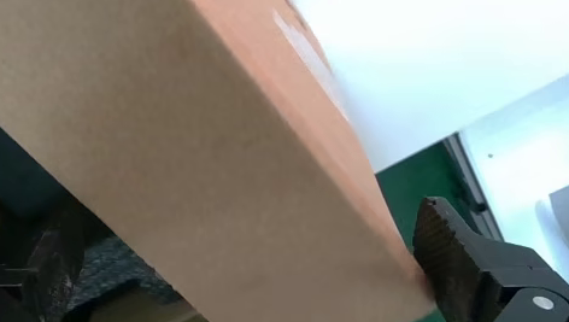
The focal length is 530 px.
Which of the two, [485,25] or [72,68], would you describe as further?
[485,25]

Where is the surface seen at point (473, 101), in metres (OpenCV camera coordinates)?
(0.137, -0.043, 0.413)

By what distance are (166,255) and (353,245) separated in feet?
0.156

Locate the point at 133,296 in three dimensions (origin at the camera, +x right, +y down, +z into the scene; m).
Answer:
(-0.132, 0.118, 0.441)

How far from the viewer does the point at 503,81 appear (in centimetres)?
40.9

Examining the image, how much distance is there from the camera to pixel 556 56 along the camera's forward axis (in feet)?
1.328

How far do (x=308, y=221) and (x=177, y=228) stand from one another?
0.106 ft

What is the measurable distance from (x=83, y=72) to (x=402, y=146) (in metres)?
0.341

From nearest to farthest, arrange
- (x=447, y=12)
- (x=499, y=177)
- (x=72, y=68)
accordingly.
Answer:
(x=72, y=68)
(x=447, y=12)
(x=499, y=177)

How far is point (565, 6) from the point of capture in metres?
0.387

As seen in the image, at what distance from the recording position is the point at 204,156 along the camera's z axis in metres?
0.120

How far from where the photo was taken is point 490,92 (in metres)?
0.411

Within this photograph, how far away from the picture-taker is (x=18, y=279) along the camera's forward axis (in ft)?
0.359

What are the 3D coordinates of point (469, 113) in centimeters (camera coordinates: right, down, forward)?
(13.6, -3.4, 41.8)

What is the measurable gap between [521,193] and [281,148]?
906mm

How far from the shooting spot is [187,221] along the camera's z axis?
12.8 cm

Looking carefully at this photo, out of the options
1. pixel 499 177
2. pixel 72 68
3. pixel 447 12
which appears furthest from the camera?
pixel 499 177

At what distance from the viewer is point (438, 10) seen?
37.4 centimetres

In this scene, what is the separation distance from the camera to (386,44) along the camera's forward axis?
1.249 ft

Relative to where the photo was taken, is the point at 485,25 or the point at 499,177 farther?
the point at 499,177

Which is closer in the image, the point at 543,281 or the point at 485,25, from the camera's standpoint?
the point at 543,281
